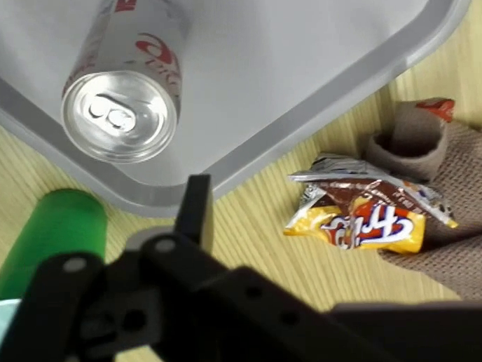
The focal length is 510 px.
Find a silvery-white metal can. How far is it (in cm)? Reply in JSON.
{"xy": [123, 85], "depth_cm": 23.6}
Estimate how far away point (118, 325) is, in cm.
10.1
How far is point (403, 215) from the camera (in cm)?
40.3
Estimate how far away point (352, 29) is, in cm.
34.3
